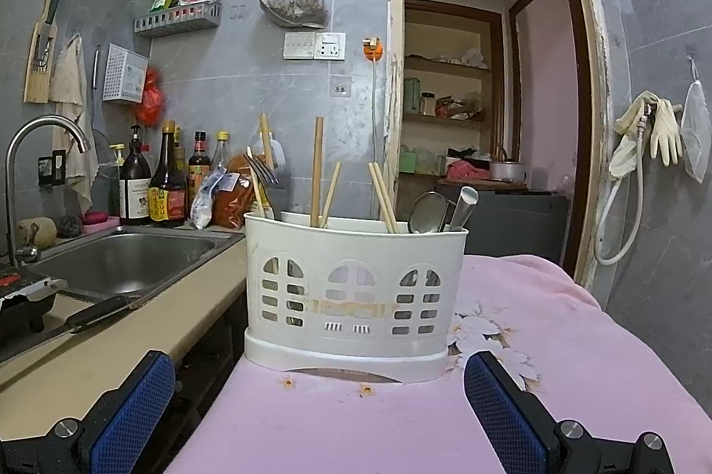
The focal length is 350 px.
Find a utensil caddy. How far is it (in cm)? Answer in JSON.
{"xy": [346, 295], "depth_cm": 26.1}
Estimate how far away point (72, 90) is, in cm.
57.8
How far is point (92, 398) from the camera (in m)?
0.206
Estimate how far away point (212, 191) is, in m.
0.825
